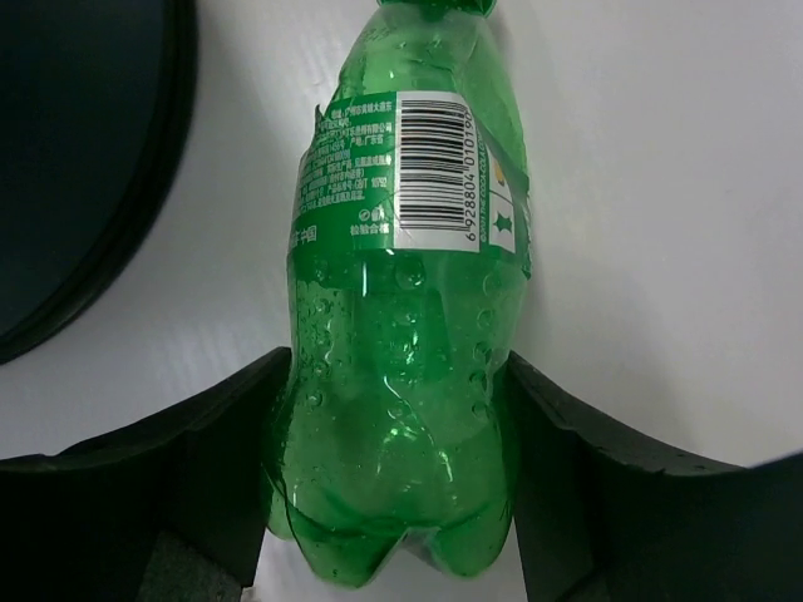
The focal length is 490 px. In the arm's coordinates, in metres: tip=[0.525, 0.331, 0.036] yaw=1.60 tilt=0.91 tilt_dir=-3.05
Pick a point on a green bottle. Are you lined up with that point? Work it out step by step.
Green bottle: pixel (392, 450)
Spot straight below the gripper: (393, 360)
Error right in the picture ≈ 0.006 m
Error up in the picture ≈ -0.013 m
Picture right, in the arm's axes = (cos(yaw), sin(yaw)) = (cos(1.60), sin(1.60)) = (-0.029, 1.000)
Picture up, in the arm's axes = (-sin(yaw), cos(yaw)) = (-1.000, -0.029)
Move = error right × picture right + error up × picture up = 0.006 × (-0.029, 1.000) + (-0.013) × (-1.000, -0.029) = (0.013, 0.006) m
New position = tip + move = (0.525, 0.331) + (0.013, 0.006) = (0.538, 0.337) m
Length of the move = √(0.013² + 0.006²) = 0.014 m
Lined up (within 0.02 m)? 0.014 < 0.02, so yes
